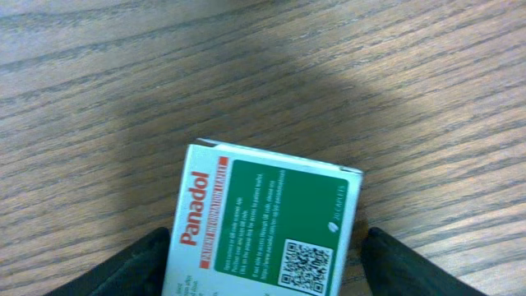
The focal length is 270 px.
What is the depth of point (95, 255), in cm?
10.5
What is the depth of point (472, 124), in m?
0.099
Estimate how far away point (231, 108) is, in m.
0.105
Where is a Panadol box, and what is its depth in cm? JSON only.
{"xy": [263, 222], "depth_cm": 7.5}
